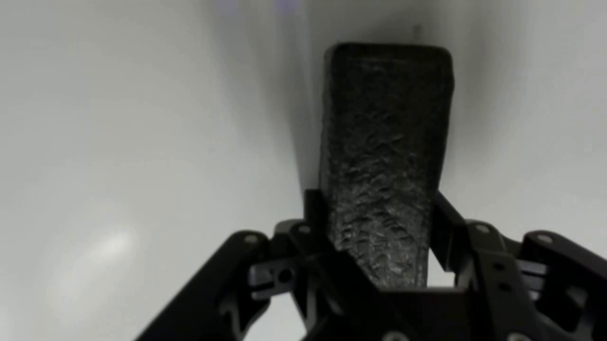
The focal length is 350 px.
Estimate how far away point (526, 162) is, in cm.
18.5
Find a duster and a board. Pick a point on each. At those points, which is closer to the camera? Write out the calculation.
Duster: at (386, 142), depth ≈ 13.8 cm
Board: at (142, 118), depth ≈ 17.0 cm
Compare the depths: 13.8 < 17.0
Closer: duster
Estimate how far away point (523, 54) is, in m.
0.17
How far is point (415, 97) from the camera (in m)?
0.13
